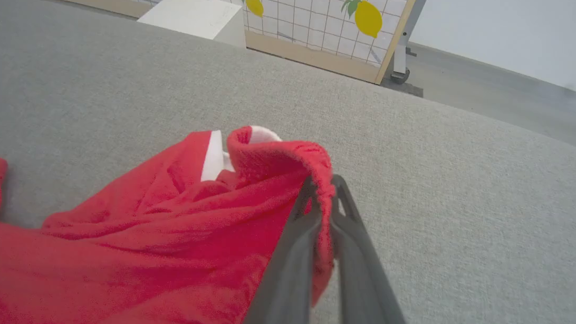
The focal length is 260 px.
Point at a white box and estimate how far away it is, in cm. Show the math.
Pixel: (193, 16)
Opposite edges: (156, 5), (244, 27)
Span in pixels = √((244 − 156)² + (27 − 5)²) = 91 px
True span ≈ 24.8 cm
Distance from the camera = focal length × true span ÷ span in pixels = 260 × 24.8 ÷ 91 = 70.9 cm
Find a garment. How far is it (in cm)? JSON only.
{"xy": [135, 254], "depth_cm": 14.7}
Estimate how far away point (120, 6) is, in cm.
87.8
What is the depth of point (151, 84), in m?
0.264
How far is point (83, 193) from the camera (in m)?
0.194
